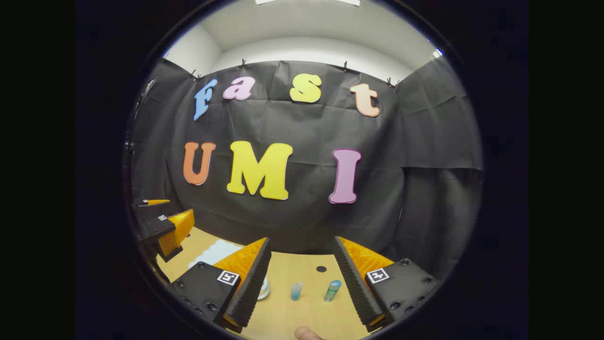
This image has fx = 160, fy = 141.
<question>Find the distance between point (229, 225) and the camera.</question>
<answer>34.2 inches</answer>
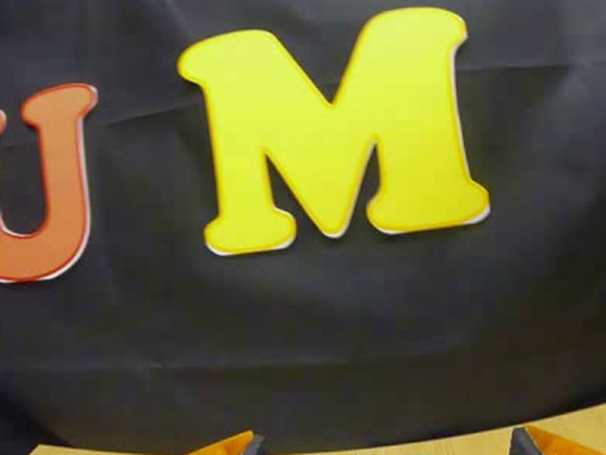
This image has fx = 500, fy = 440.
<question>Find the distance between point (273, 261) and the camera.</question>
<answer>23.0 inches</answer>
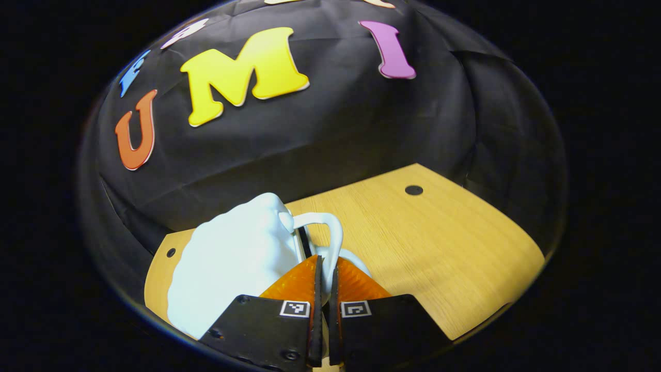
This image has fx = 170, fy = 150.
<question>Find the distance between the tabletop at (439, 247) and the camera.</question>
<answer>9.6 inches</answer>
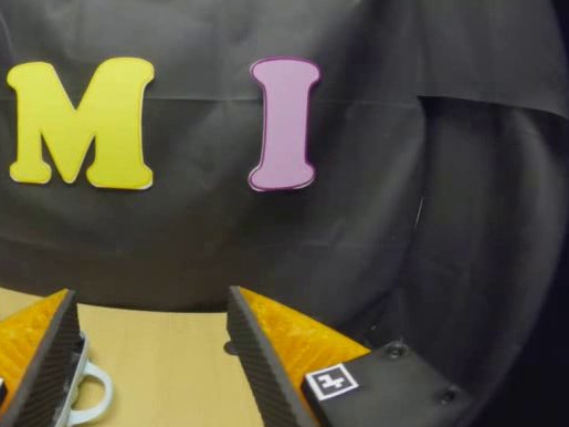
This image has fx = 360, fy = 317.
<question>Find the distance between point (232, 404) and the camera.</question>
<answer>24.5 inches</answer>
